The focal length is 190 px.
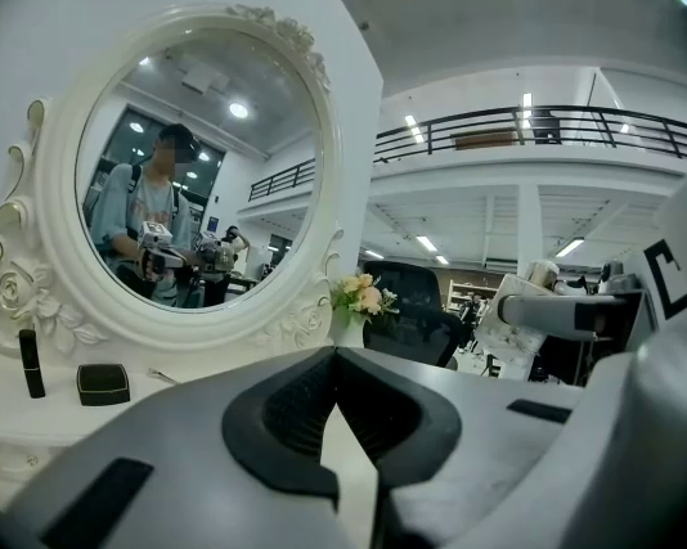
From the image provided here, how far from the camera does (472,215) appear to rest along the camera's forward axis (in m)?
2.89

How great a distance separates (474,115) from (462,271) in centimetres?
417.1

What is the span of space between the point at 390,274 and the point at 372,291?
160mm

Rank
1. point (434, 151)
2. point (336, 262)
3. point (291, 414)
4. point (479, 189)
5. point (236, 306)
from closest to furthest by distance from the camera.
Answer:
1. point (291, 414)
2. point (236, 306)
3. point (336, 262)
4. point (479, 189)
5. point (434, 151)

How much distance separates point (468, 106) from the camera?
2.58 m

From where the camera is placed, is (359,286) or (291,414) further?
(359,286)

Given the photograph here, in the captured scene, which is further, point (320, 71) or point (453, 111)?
point (453, 111)

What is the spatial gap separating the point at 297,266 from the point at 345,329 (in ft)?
0.80

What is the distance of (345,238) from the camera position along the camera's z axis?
0.53 m

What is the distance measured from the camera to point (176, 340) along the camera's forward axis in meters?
0.22

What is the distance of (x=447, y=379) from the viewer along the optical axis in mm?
72

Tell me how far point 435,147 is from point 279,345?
10.518 ft

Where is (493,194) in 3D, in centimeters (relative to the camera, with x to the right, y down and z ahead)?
(191.7, -96.2, 200.7)

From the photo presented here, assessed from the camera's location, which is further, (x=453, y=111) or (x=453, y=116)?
(x=453, y=111)

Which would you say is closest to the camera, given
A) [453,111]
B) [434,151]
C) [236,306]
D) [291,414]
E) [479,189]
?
[291,414]

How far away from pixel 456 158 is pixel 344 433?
2771 mm

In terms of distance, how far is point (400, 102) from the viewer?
309.9 centimetres

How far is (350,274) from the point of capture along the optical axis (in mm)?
575

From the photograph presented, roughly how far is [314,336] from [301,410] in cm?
38.7

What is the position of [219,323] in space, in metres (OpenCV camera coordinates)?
(-0.194, 0.081, 0.274)

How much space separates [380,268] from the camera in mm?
709

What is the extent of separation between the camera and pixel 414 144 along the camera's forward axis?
98.76 inches

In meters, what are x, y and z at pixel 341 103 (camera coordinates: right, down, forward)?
(-0.001, -0.489, 0.436)
